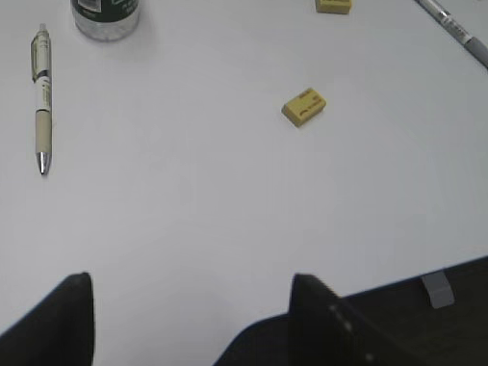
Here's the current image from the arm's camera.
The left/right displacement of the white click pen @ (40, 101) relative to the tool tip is 11.7 cm to the left.
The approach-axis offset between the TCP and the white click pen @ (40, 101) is 28.0 cm.
